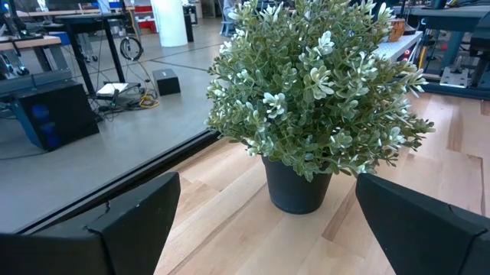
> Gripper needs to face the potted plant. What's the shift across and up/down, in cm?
3.3 to the right / 2.6 up
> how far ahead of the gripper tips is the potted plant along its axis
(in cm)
8.3
